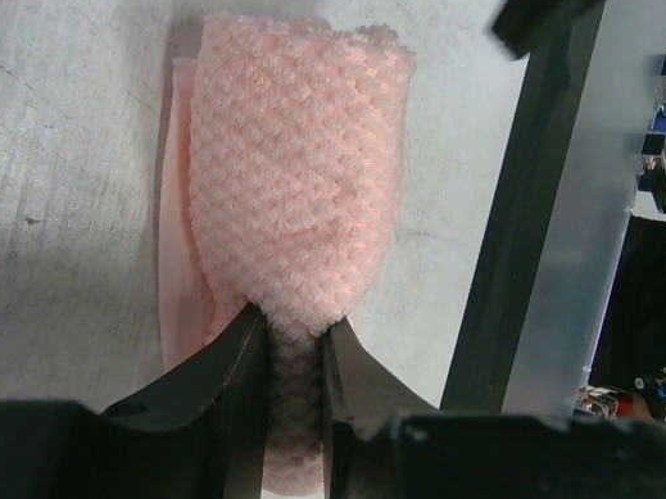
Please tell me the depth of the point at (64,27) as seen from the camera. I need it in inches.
4.3 inches
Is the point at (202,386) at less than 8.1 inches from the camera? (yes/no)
yes
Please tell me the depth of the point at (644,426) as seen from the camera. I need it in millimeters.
34 millimeters
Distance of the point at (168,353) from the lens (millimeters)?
147 millimeters
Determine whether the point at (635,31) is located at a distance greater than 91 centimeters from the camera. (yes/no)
no
